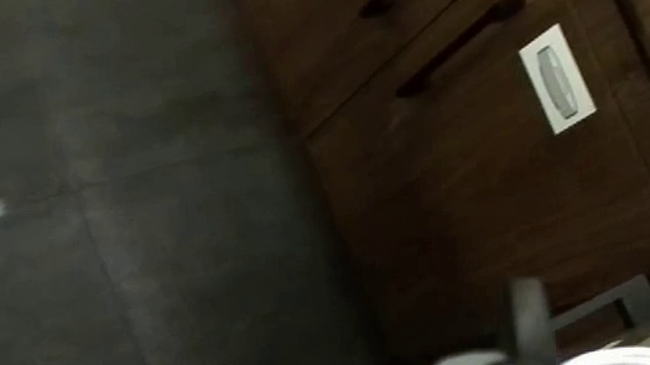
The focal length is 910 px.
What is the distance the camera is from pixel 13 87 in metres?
1.345

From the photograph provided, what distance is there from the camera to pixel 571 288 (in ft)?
3.221

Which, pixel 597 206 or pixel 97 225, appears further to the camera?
pixel 97 225

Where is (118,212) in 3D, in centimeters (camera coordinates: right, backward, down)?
(-28.9, -134.2, 4.5)

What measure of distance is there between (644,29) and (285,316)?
751 millimetres

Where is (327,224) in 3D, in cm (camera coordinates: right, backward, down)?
(0.6, -146.2, 6.8)

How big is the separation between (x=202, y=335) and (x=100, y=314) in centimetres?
14.1

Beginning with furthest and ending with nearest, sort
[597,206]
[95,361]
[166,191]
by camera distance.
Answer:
[166,191] → [95,361] → [597,206]

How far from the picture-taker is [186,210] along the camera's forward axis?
4.536ft

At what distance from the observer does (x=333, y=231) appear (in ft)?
4.810

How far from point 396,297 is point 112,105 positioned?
503mm

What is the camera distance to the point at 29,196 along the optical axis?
4.267 feet

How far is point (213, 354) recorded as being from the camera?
1.320 metres

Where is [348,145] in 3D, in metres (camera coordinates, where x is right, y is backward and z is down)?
(0.036, -1.300, -0.052)

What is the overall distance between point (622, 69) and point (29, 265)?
0.823 meters

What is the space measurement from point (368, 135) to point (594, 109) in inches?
16.50

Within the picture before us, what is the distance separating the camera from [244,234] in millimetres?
1406

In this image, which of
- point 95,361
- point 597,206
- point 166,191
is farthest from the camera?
point 166,191

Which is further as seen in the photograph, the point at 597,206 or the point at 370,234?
the point at 370,234

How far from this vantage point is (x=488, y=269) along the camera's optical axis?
1100mm

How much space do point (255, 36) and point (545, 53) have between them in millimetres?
629

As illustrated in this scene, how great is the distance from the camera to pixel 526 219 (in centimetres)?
101.4
